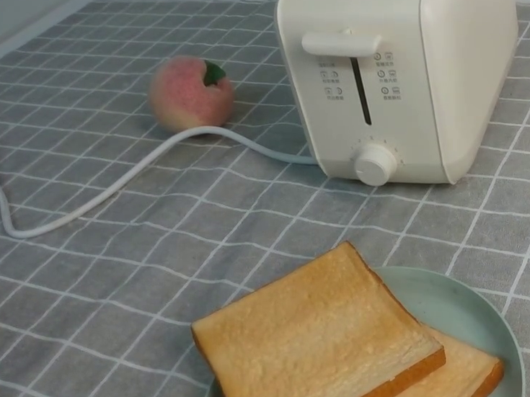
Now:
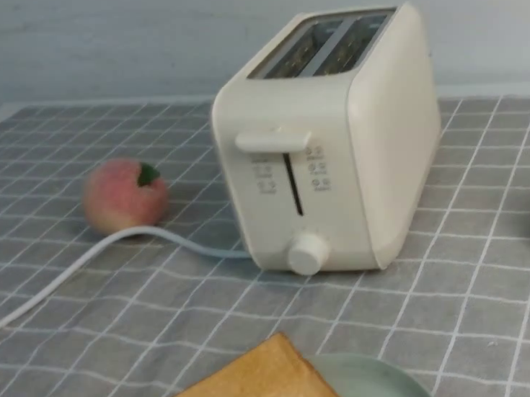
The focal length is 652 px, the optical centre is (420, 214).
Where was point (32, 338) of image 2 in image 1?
[106, 229]
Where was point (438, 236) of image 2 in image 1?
[511, 153]
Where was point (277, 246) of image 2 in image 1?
[344, 154]
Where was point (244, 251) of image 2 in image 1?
[310, 157]
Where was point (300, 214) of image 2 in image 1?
[368, 123]
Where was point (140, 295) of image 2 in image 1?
[209, 194]
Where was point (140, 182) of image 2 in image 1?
[206, 81]
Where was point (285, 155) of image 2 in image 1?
[353, 59]
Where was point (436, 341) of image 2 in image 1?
[507, 262]
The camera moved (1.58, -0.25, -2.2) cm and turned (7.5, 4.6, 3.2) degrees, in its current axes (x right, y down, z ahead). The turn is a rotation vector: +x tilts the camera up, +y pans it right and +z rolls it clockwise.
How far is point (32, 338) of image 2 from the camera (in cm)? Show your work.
Same point in image 1: (106, 229)
Lens distortion: small
Without the rotation = (106, 229) rotated by (-7.5, -4.6, -3.2) degrees = (38, 338)
Disparity in x = 38 - 32 = 6 px, too small to triangulate
Depth: about 56.7 cm
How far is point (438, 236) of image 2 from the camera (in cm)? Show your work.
Same point in image 1: (511, 153)
Lens distortion: small
Without the rotation = (511, 153) rotated by (-7.5, -4.6, -3.2) degrees = (457, 235)
Disparity in x = 457 - 438 = 19 px
Pixels from centre = 457 - 420 = 37 px
Depth = (focal length * move right - pixels from centre * move ahead) / disparity = (652 * 1.58 - 37 * (-2.2)) / 19 = (1030.16 - (-81.4)) / 19 = 1111.56 / 19 = 58.5 cm
